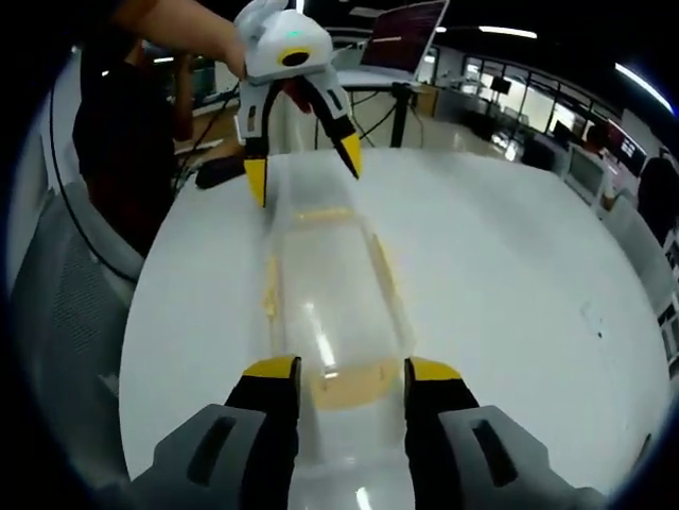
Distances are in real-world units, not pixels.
Now find how far point <288, 335> is from point <355, 197>. Roughly is fine.
Answer:
roughly 20 cm
At what distance from the camera does point <288, 335> appear? Roughly is fine.
Answer:
roughly 17 cm
is point <416, 380> closer than 4 cm to the camera
Answer:
no
8 cm — is point <429, 290> closer than that to the camera?
Answer:
no
Depth-wise, point <355, 197> or point <499, 108>: which comes first?
Answer:
point <355, 197>
closer one? point <222, 98> / point <437, 272>
Answer:
point <437, 272>
